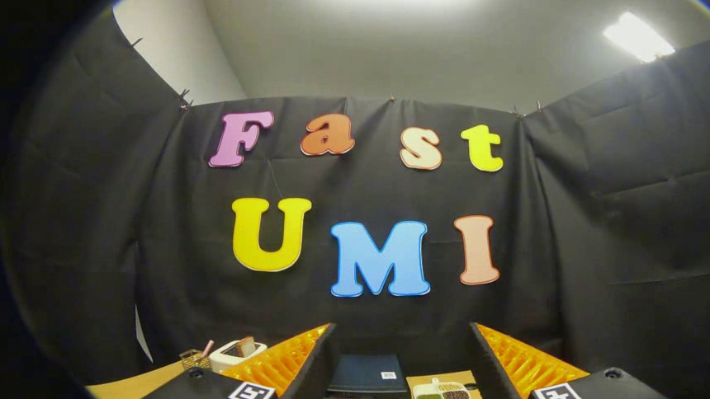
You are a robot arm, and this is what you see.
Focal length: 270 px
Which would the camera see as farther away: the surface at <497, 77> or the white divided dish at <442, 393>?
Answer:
surface at <497, 77>
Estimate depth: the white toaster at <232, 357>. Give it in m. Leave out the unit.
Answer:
0.553
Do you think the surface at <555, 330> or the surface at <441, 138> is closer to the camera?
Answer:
surface at <555, 330>
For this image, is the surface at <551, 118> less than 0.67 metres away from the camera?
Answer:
no
